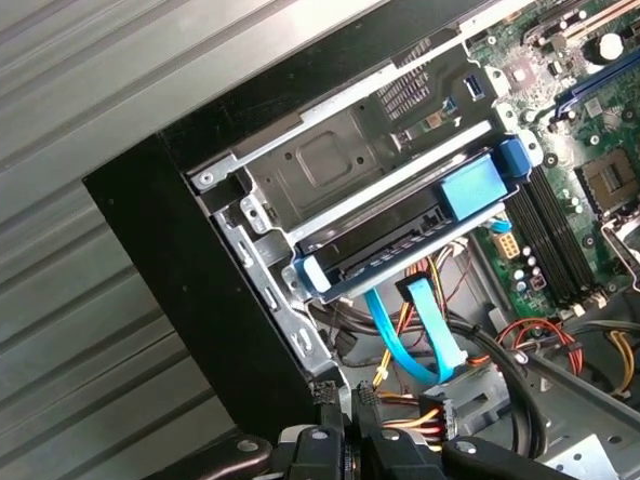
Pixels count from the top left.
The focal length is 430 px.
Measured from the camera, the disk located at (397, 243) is 0.20 metres away.
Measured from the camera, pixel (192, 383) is 0.35 metres away.
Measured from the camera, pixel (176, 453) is 0.36 metres away.
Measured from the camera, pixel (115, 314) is 0.34 metres away.
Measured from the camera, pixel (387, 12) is 0.17 metres away.
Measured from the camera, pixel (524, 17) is 0.33 metres away.
